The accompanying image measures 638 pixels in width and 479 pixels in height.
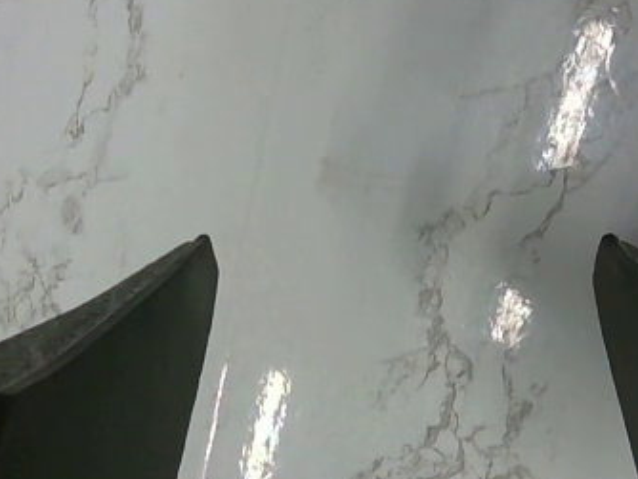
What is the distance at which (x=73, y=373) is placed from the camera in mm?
94

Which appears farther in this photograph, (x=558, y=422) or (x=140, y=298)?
(x=558, y=422)

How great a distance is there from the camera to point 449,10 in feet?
0.527

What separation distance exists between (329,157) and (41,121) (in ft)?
0.428

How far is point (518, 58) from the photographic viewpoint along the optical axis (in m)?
0.152

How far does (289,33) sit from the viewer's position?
19.2 cm

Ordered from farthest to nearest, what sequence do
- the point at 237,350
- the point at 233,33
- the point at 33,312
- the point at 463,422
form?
the point at 33,312 > the point at 237,350 > the point at 233,33 > the point at 463,422

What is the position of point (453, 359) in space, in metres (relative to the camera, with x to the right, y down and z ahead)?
(0.032, 0.028, 0.178)

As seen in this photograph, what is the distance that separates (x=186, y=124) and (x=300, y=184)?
0.152 ft

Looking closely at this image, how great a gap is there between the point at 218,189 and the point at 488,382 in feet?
0.311

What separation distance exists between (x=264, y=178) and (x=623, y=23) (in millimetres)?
105

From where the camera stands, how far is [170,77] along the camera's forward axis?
224mm

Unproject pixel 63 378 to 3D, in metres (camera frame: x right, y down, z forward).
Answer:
(-0.029, 0.016, 0.092)

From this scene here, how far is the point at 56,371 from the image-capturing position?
92 mm

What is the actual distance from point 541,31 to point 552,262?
0.161 ft

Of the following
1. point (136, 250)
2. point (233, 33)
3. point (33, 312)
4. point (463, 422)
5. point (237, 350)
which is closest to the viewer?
point (463, 422)

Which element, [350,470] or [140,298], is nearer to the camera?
[140,298]

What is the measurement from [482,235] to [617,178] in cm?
3.4

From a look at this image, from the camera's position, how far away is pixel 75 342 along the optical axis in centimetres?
10.1

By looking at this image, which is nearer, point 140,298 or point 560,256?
point 140,298

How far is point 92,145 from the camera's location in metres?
0.255

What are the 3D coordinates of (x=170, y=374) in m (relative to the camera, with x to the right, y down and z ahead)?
(-0.024, 0.022, 0.129)

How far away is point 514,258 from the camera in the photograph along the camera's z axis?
0.531ft
